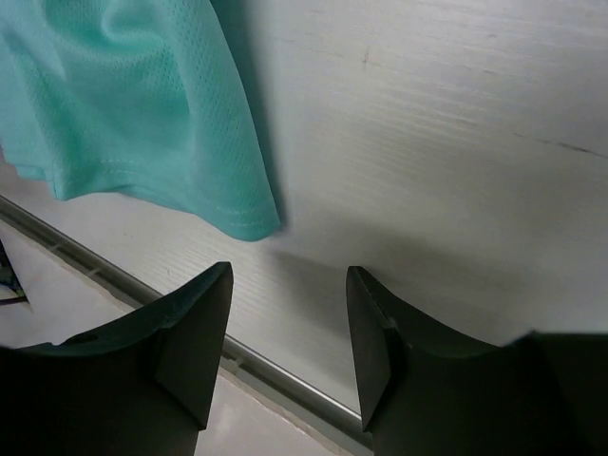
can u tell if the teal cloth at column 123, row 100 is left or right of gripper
left
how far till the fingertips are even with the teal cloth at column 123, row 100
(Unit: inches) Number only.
2.2
